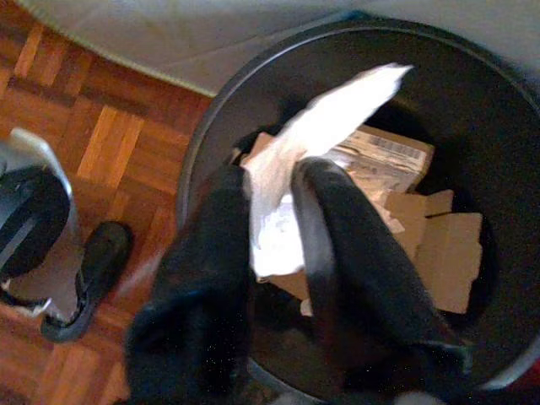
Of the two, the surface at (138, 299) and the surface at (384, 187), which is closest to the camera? surface at (384, 187)
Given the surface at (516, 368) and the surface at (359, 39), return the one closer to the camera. surface at (516, 368)
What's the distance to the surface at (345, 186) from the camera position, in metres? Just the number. 0.076
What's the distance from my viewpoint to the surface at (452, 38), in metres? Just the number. 0.243
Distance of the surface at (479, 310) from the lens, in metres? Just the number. 0.270
